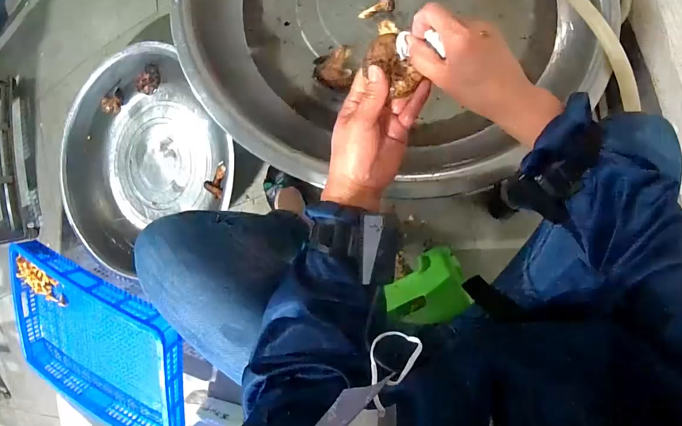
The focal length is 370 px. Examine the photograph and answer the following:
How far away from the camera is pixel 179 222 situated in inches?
14.90

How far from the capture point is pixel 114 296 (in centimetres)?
71.0

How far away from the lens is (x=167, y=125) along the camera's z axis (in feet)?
2.722

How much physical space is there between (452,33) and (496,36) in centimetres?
3.9

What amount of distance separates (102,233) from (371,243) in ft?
2.680

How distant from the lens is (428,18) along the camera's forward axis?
0.945 feet

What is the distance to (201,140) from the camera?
827 millimetres

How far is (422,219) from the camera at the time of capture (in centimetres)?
81.6

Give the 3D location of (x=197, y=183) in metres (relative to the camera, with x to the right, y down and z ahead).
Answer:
(-0.348, -0.064, 0.831)

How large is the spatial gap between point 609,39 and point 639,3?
0.402 meters

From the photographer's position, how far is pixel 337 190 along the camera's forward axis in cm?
36.3

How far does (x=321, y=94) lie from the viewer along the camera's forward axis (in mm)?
624

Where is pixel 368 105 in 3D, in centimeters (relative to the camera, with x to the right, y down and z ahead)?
(2.6, -10.3, 34.1)

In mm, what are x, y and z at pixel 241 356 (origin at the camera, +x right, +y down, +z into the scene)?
(-110, 156, 364)

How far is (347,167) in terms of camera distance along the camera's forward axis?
35.8 cm
